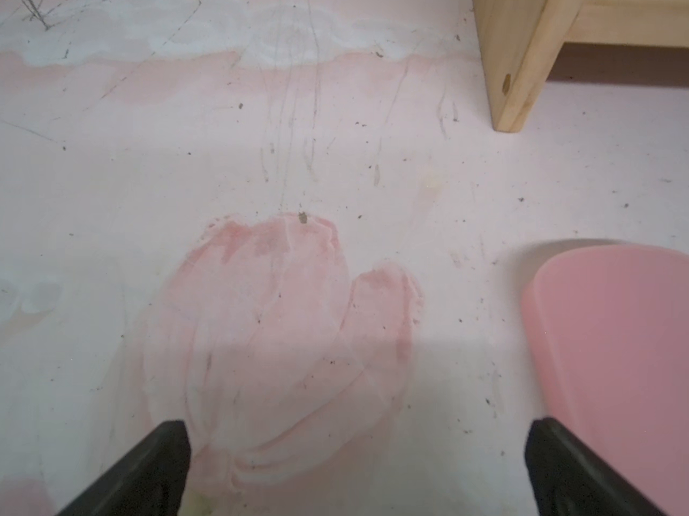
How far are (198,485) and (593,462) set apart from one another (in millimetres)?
118

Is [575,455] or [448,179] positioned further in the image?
[448,179]

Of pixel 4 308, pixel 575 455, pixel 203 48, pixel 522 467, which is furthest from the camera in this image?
pixel 203 48

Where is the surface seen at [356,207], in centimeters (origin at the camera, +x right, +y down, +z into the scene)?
(0.6, -2.4, 17.7)

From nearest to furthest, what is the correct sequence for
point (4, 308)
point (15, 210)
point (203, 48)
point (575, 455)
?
1. point (575, 455)
2. point (4, 308)
3. point (15, 210)
4. point (203, 48)

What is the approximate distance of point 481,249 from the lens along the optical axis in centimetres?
16.3

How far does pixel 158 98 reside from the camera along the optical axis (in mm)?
217

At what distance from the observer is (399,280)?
0.519ft

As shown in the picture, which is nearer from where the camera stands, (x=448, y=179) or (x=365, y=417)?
(x=365, y=417)

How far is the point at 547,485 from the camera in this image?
0.09m

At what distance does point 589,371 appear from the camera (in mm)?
137

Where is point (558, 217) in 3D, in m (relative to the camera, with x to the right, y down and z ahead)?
(0.104, -0.019, 0.170)

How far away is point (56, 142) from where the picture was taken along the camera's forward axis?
0.20 metres

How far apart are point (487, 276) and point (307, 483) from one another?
0.340 ft

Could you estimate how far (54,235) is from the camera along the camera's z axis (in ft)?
0.58

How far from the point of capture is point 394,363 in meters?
0.14

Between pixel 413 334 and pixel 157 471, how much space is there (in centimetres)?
9.5

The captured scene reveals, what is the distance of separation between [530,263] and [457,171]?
0.187ft

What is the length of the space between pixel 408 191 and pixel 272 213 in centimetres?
6.8

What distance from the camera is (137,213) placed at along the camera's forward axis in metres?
0.18

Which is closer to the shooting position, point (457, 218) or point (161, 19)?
point (457, 218)

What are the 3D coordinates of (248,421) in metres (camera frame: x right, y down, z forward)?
(-0.035, 0.055, 0.136)

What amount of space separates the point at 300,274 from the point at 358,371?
47 millimetres
